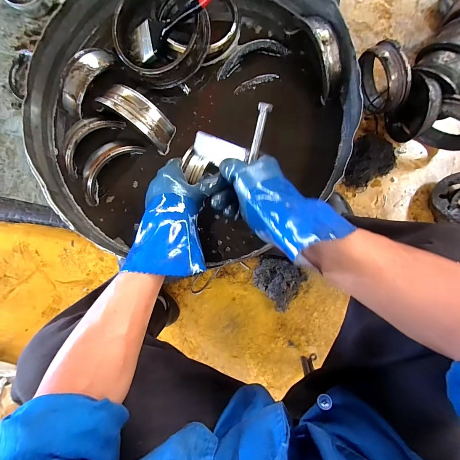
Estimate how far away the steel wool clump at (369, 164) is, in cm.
82.0
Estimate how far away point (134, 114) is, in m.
0.457
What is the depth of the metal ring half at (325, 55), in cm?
45.6
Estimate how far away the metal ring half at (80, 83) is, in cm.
49.2
